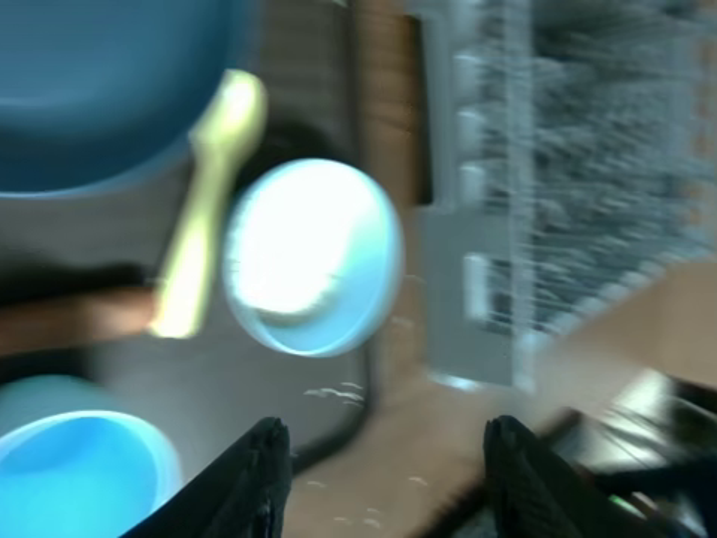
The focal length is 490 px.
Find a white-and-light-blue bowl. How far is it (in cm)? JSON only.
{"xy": [324, 334], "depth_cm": 32.2}
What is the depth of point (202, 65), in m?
0.248
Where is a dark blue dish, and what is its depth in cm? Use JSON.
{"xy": [59, 88], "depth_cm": 23.6}
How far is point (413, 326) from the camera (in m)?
0.434
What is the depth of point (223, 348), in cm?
31.3
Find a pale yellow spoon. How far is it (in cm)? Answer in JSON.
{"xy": [227, 129], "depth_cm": 28.6}
